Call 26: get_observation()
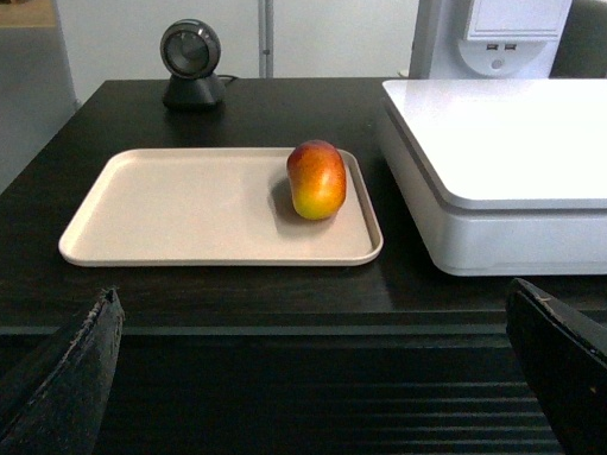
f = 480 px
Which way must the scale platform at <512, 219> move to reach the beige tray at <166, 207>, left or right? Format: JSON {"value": "left"}
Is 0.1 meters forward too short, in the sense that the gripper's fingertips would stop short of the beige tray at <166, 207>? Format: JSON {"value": true}
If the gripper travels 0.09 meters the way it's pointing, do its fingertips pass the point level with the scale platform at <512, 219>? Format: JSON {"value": false}
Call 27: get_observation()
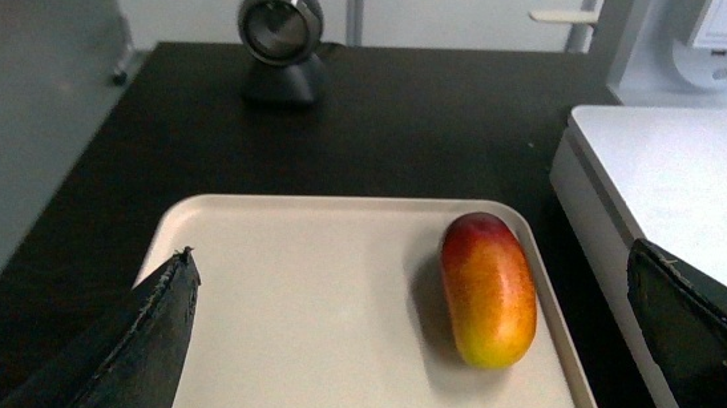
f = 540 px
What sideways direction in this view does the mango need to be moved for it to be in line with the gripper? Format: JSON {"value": "left"}
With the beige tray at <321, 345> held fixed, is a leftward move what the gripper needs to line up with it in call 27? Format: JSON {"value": true}
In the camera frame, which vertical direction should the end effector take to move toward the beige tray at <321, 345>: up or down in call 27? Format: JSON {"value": "down"}
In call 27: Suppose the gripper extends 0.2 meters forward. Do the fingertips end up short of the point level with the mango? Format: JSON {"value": false}
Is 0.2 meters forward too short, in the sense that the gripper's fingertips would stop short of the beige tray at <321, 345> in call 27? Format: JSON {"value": false}
